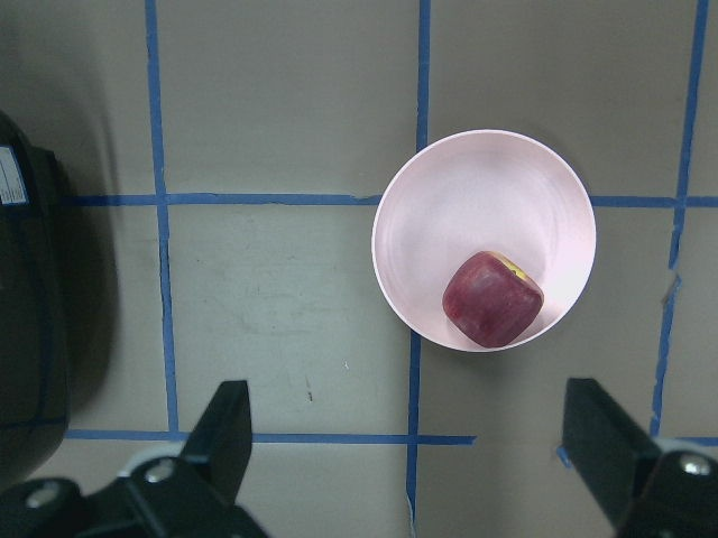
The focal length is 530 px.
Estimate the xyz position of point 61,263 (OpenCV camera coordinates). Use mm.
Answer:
(-286, -3, 488)

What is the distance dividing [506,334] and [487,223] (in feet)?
0.355

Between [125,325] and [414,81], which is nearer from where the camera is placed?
[414,81]

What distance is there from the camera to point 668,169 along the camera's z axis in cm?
47.0

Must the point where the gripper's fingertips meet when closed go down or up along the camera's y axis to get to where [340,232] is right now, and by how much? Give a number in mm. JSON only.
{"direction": "up", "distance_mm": 70}

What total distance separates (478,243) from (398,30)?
7.84 inches

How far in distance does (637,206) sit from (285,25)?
0.352 metres

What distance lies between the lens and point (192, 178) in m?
0.475

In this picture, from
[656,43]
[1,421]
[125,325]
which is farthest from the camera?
[125,325]

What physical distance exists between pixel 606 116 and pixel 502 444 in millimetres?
323

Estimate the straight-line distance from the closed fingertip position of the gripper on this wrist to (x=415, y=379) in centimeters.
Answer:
35.6

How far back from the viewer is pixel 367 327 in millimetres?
498

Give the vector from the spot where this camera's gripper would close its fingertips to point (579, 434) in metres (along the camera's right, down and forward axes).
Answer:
(0.043, 0.005, -0.024)

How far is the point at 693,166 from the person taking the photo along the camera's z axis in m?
0.469

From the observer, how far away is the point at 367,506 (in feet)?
1.742

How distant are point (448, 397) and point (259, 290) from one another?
0.208 m

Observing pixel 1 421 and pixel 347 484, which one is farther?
pixel 347 484

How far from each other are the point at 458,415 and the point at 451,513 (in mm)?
107

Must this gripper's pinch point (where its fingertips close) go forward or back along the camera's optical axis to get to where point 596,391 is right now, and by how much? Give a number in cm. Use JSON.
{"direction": "back", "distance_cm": 2.6}

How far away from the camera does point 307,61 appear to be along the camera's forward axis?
45.7cm

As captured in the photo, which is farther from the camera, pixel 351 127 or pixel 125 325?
pixel 125 325

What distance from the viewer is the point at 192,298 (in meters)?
0.494

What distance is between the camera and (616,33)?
450 millimetres

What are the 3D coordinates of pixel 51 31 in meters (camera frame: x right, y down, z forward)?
(-0.276, -0.204, 0.454)

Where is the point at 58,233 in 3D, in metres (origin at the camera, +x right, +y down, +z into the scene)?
(-0.285, -0.031, 0.483)

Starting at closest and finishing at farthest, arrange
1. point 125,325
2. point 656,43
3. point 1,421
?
point 1,421 < point 656,43 < point 125,325

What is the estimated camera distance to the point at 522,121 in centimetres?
46.4
